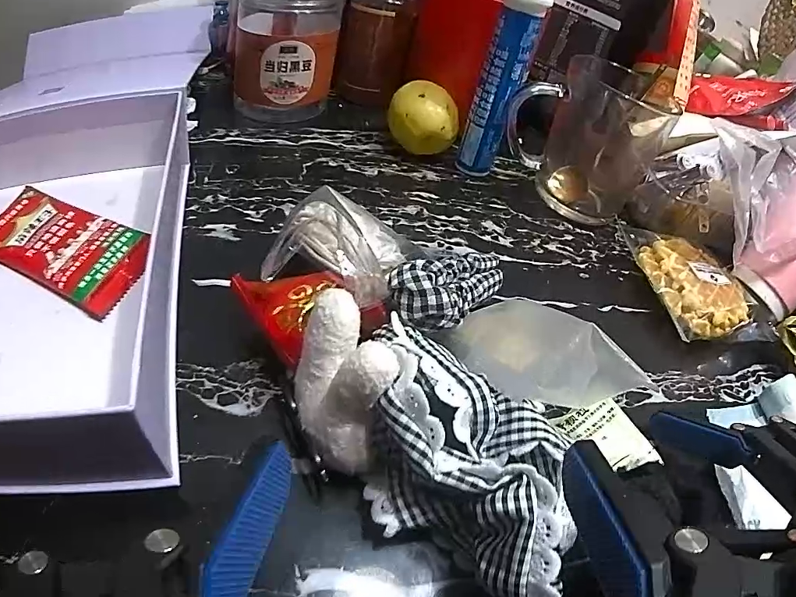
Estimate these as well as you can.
(1) Of the lemon at 421,111 and the white box at 79,133, which lies nearer to the camera?
Solution: the white box
(2) Do you know how wide the lemon at 421,111 is (cm)?
Solution: 5.1 cm
(3) The white plush toy at 338,382 is how far from the lemon at 421,111 (cm)?
Solution: 23.2 cm
(4) If I'm looking through this camera, how far away is the red packet at 83,256 (cm)?
Solution: 20.4 cm
